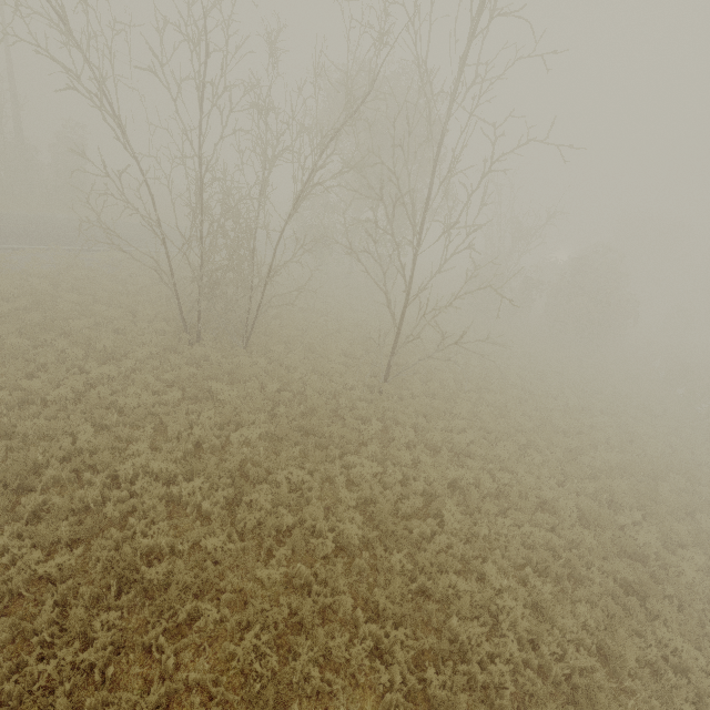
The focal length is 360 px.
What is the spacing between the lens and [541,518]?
32.1 feet

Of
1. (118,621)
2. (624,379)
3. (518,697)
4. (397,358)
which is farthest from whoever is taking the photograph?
(624,379)

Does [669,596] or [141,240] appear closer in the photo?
[669,596]

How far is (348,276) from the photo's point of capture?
27969mm

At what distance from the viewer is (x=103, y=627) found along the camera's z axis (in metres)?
5.68

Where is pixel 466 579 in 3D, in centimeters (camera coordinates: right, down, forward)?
(253, 511, 807)

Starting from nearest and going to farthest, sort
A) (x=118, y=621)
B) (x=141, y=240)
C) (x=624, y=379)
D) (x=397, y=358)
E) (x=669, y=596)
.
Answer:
1. (x=118, y=621)
2. (x=669, y=596)
3. (x=397, y=358)
4. (x=624, y=379)
5. (x=141, y=240)

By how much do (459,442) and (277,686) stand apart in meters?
8.46

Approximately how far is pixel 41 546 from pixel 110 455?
1.99 m

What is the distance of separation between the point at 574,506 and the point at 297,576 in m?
8.78

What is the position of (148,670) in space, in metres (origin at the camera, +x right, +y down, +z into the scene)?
(-3.18, 4.86, 5.46)

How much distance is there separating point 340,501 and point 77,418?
7.13m

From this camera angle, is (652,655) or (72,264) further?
(72,264)

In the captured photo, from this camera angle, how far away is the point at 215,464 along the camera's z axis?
9.20 m

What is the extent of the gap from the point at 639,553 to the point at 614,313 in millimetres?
24120

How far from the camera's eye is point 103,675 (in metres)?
5.30

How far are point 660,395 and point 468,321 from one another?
1188 centimetres

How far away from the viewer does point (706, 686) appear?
22.0 ft

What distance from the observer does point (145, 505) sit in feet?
24.5

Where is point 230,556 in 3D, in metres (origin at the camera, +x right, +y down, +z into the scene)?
(-2.56, 4.13, 7.27)

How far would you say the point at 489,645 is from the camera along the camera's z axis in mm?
6590

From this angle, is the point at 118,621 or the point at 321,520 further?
the point at 321,520
